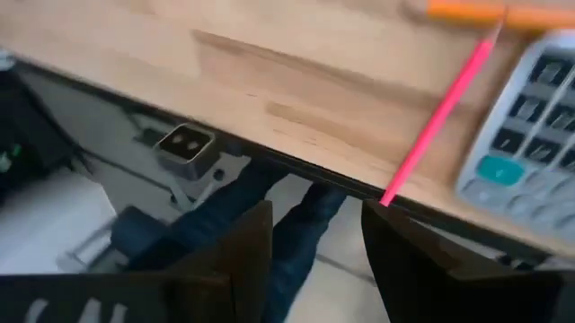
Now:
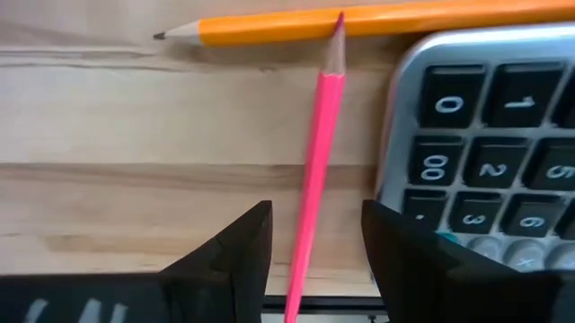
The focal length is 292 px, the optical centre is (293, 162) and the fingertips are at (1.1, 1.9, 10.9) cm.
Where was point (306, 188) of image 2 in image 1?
[436, 114]
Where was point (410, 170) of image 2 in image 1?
[508, 113]
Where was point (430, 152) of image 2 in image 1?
[526, 103]
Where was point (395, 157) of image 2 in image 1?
[502, 104]
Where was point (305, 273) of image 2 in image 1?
[408, 173]
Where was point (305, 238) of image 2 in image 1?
[421, 143]
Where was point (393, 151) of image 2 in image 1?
[503, 100]
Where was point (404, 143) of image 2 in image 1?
[511, 95]
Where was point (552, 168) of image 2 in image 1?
out of view
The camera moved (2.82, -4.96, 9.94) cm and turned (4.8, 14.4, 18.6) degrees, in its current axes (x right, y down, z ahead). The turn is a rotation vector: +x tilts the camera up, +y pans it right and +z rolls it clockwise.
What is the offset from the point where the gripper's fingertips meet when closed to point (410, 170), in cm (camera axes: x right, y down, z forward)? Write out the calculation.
Same point in image 1: (508, 113)
Lens distortion: small
With the camera's turn undone = (508, 113) rotated by (-4.8, -14.4, -18.6) degrees = (391, 96)
Parallax in y = 96 - 170 = -74 px
Pixels from centre = 96 - 162 = -66 px
Depth = (focal length * move down - pixels from centre * move ahead) / parallax = (292 * (-4.96) - (-66) * 9.94) / (-74) = (-1448.32 - (-656.04)) / (-74) = -792.28 / (-74) = 10.7 cm
Right of the camera = (x - centre x) * depth / focal length = (410 - 293) * 10.7 / 292 = 4.3 cm
Down from the camera = (y - centre y) * depth / focal length = (170 - 162) * 10.7 / 292 = 0.3 cm
From the fingertips = (right, down, depth) - fingertips = (4.3, 0.3, 10.7) - (1.1, 1.9, 10.9) = (3.2, -1.6, -0.2) cm
Would the fingertips close on that exact spot? maybe
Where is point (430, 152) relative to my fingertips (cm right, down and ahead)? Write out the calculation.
Same point in image 1: (526, 103)
Lens distortion: small
With the camera's turn undone = (526, 103) rotated by (-4.8, -14.4, -18.6) degrees = (401, 85)
Parallax in y = 85 - 152 = -67 px
Pixels from centre = 85 - 162 = -77 px
Depth = (focal length * move down - pixels from centre * move ahead) / parallax = (292 * (-4.96) - (-77) * 9.94) / (-67) = (-1448.32 - (-765.38)) / (-67) = -682.94 / (-67) = 10.2 cm
Right of the camera = (x - centre x) * depth / focal length = (430 - 293) * 10.2 / 292 = 4.8 cm
Down from the camera = (y - centre y) * depth / focal length = (152 - 162) * 10.2 / 292 = -0.3 cm
From the fingertips = (right, down, depth) - fingertips = (4.8, -0.3, 10.2) - (1.1, 1.9, 10.9) = (3.7, -2.2, -0.7) cm
Would the fingertips close on that exact spot? no
